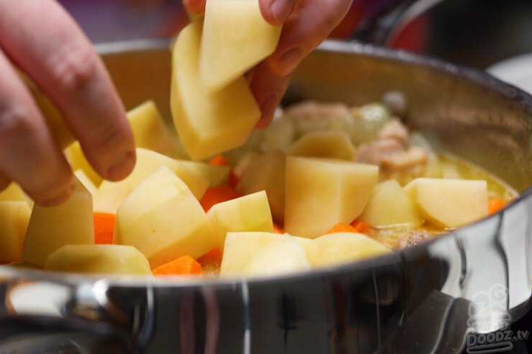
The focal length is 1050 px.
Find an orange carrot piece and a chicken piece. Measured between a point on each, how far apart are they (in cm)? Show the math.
Orange carrot piece: pixel (179, 267), depth ≈ 39.5 cm
Chicken piece: pixel (316, 110), depth ≈ 58.4 cm
Difference in the image plane ≈ 10.0 cm
Depth difference = 58.4 - 39.5 = 18.9 cm
Distance = sqrt(difference in the image plane^2 + depth difference^2) = sqrt(10.0^2 + 18.9^2) = 21.4 cm
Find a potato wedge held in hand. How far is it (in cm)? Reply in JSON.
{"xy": [204, 105], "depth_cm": 43.0}
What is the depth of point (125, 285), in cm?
32.4
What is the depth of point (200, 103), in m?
0.430
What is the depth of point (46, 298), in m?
0.324
